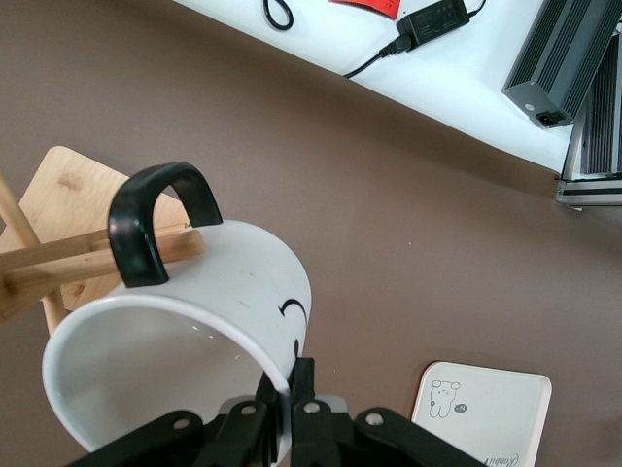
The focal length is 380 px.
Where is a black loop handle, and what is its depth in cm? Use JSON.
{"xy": [130, 216], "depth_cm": 11.2}
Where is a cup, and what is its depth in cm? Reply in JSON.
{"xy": [187, 336], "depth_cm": 20.2}
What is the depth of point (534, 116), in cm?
64.7
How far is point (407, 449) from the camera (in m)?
0.096
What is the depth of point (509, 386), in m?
0.678
